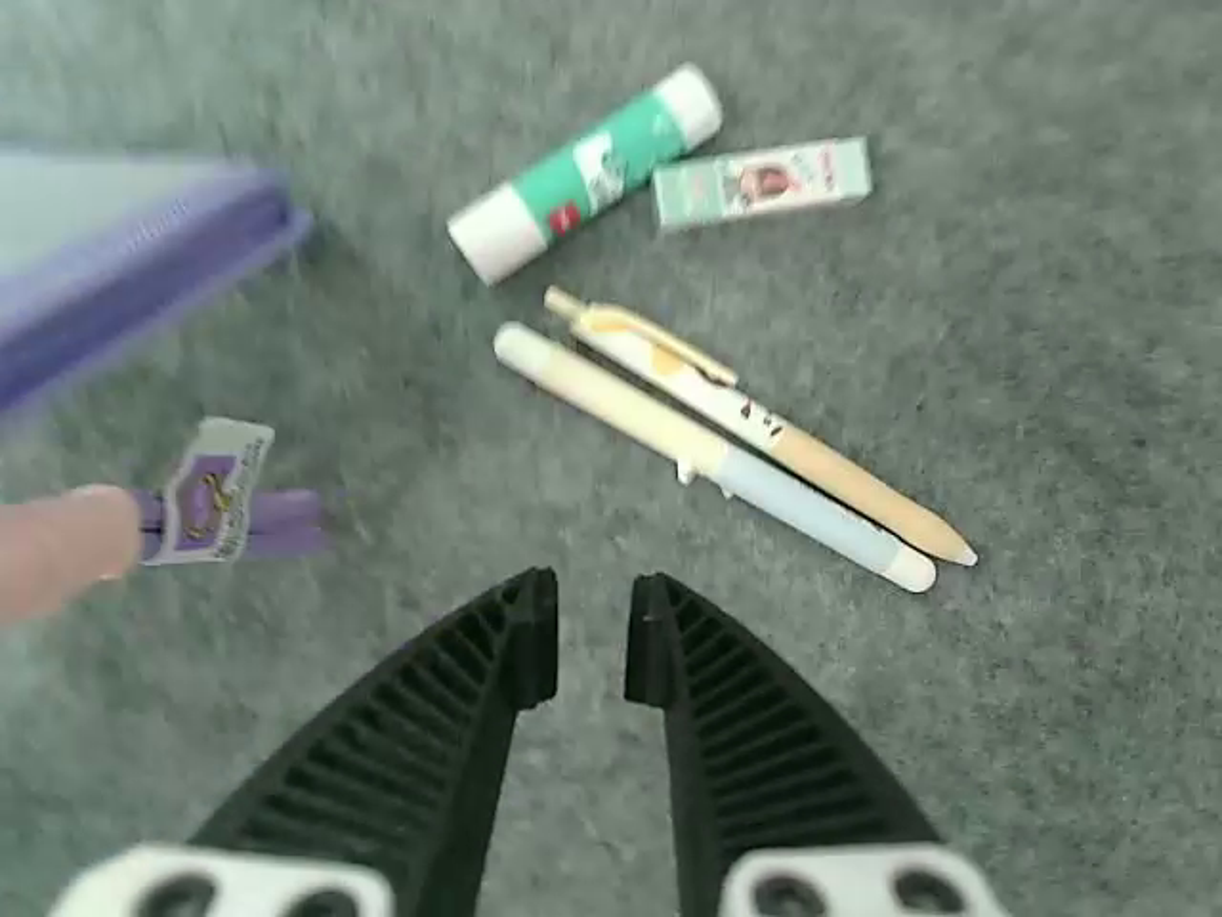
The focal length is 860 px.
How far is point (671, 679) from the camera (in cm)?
11.2
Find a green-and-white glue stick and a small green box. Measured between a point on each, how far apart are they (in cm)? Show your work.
Green-and-white glue stick: pixel (583, 174), depth ≈ 24.2 cm
Small green box: pixel (762, 182), depth ≈ 24.7 cm
Gap across the image ≈ 5.1 cm
Depth gap = 24.7 - 24.2 = 0.5 cm
Straight-line distance = sqrt(gap across the image^2 + depth gap^2) = sqrt(5.1^2 + 0.5^2) = 5.1 cm
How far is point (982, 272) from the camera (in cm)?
26.2
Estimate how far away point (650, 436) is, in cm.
25.0
